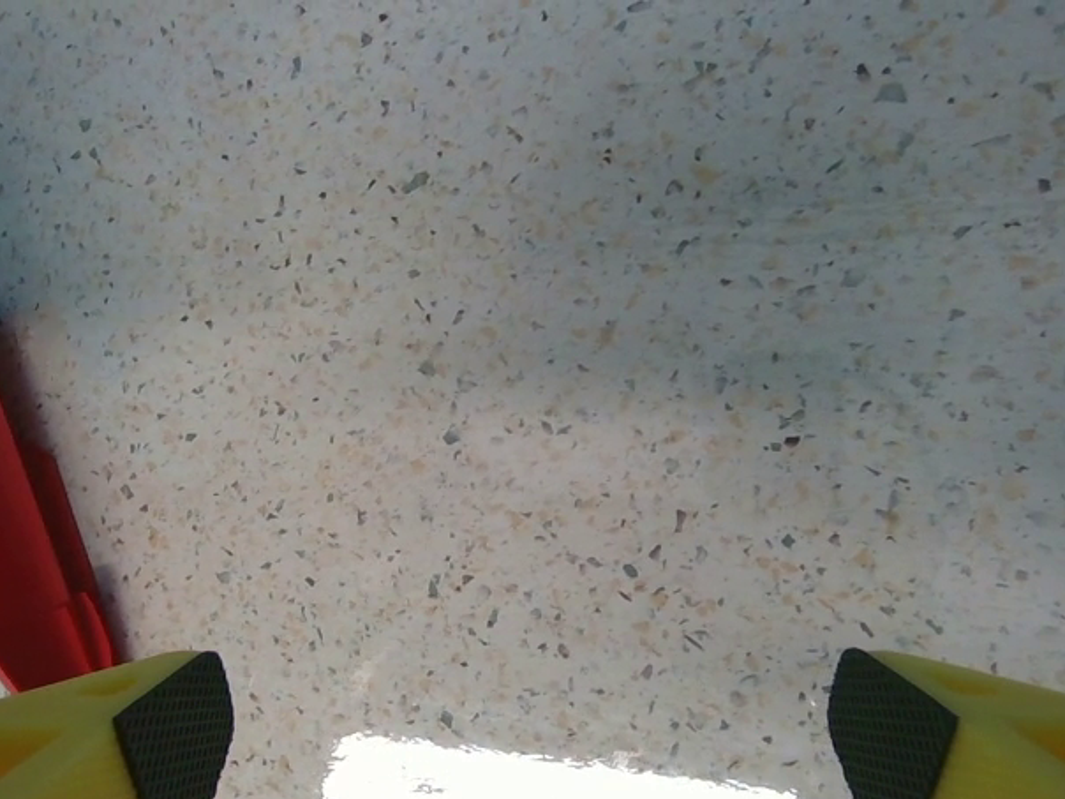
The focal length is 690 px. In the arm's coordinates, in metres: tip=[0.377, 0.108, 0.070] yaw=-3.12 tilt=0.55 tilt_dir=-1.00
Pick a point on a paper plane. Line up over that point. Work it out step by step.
Paper plane: at (18, 547)
Where the gripper would land: (615, 588)
Offset right in the picture ≈ -0.164 m
Offset up in the picture ≈ 0.005 m
Picture right, in the arm's axes = (cos(yaw), sin(yaw)) = (cos(-3.12), sin(-3.12)) = (-1.000, -0.022)
Picture up, in the arm's axes = (-sin(yaw), cos(yaw)) = (0.022, -1.000)
Move = offset right × picture right + offset up × picture up = -0.164 × (-1.000, -0.022) + 0.005 × (0.022, -1.000) = (0.164, -0.001) m
Goal = tip + move = (0.377, 0.108) + (0.164, -0.001) = (0.541, 0.107) m
Distance to move = √(0.164² + (-0.001)²) = 0.164 m
Already lined up (within 0.02 m)? 0.164 ≥ 0.02, so no
